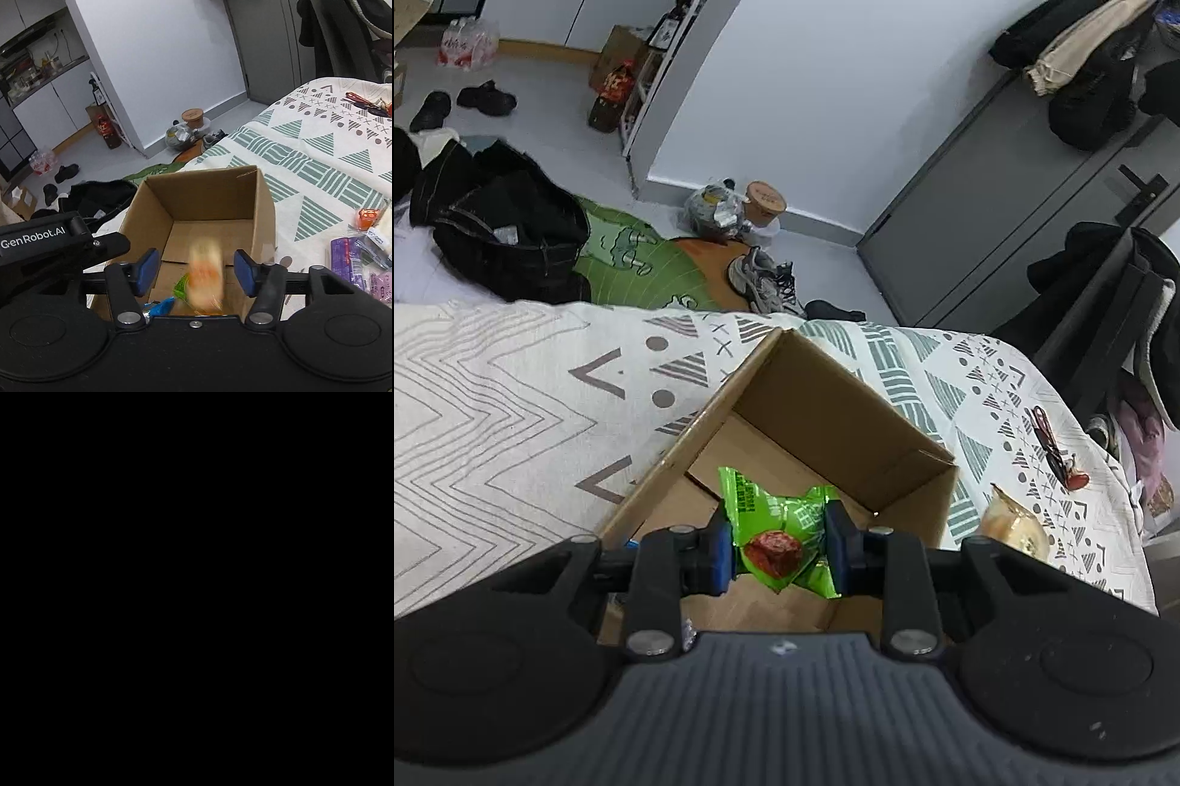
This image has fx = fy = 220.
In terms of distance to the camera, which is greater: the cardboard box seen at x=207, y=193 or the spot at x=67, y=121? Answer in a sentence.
Of the pair the cardboard box seen at x=207, y=193 and the spot at x=67, y=121, the one farther out is the spot at x=67, y=121.

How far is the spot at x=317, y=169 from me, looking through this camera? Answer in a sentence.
The camera sees the spot at x=317, y=169 at a depth of 1 ft.

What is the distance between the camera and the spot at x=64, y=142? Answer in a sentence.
The depth of the spot at x=64, y=142 is 7 ft.

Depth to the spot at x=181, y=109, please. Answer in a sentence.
Relative to the camera, the spot at x=181, y=109 sits at a depth of 4 ft.

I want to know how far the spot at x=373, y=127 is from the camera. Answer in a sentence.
In camera coordinates, the spot at x=373, y=127 has a depth of 1 ft.

